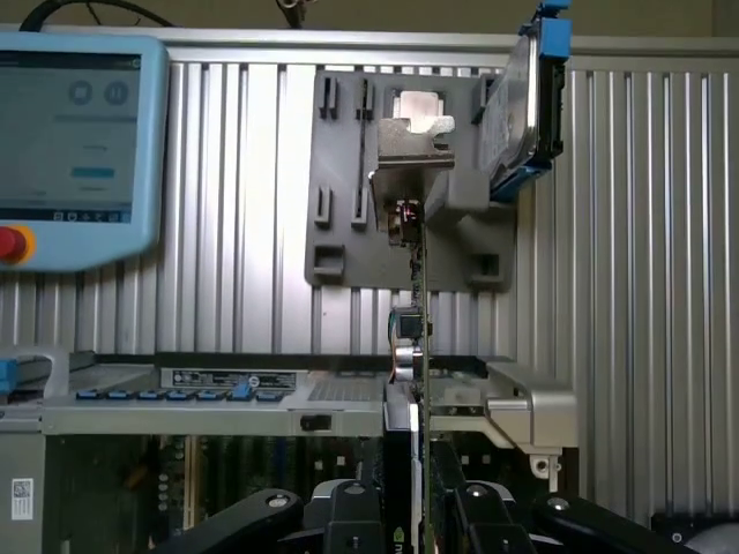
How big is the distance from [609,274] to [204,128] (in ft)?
1.449

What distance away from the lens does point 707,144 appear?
471 mm

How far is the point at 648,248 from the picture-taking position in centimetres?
46.5

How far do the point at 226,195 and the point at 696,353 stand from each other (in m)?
0.508

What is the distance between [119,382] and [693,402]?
1.788 ft

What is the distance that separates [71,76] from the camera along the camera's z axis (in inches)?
16.95

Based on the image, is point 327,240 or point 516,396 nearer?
point 516,396

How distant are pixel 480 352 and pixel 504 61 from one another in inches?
11.94

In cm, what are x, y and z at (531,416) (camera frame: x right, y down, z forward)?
(10.4, 8.6, 28.9)

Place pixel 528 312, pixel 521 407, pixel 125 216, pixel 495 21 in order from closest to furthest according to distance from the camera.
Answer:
1. pixel 521 407
2. pixel 125 216
3. pixel 528 312
4. pixel 495 21

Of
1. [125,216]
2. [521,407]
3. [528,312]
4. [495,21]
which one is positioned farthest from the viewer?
[495,21]

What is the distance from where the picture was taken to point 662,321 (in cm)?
46.3

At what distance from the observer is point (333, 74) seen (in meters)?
0.443

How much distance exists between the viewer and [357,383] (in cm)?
38.1

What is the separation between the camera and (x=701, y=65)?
1.558 ft

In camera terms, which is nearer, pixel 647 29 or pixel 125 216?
pixel 125 216

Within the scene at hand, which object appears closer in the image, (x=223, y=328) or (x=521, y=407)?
(x=521, y=407)

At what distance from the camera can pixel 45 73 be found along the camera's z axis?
1.414 ft

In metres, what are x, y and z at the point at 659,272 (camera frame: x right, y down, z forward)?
(0.301, -0.010, 0.464)

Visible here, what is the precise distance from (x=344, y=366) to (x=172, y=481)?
0.197 m

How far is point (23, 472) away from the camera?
0.938ft

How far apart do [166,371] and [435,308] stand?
270 mm

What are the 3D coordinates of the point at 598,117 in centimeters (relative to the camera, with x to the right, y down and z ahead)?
(24.1, -17.3, 47.1)
